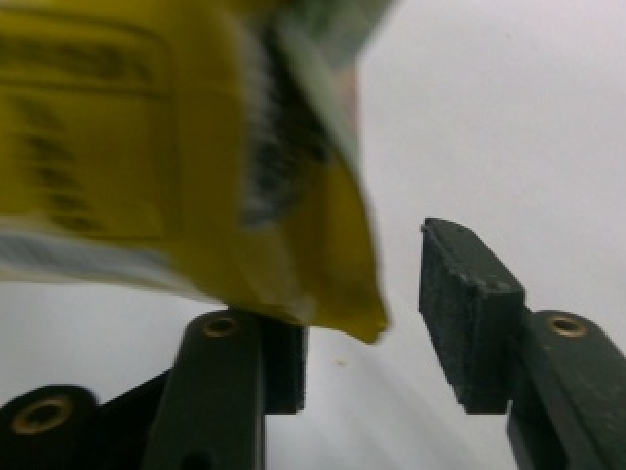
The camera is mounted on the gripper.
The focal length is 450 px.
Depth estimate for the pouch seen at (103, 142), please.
about 1.9 in
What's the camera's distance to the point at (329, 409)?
about 5.3 in
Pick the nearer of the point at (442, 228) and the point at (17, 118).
the point at (17, 118)
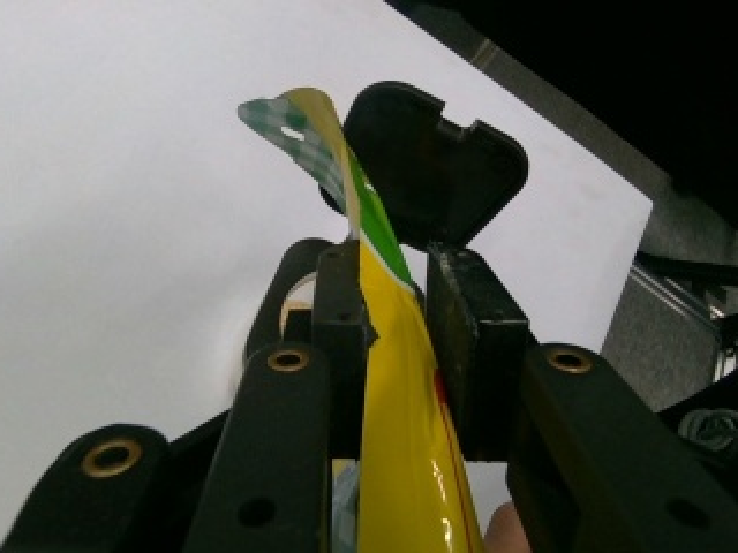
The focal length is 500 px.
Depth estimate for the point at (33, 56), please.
about 12.1 in
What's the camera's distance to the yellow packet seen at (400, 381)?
about 3.5 in
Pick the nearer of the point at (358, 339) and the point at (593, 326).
the point at (358, 339)
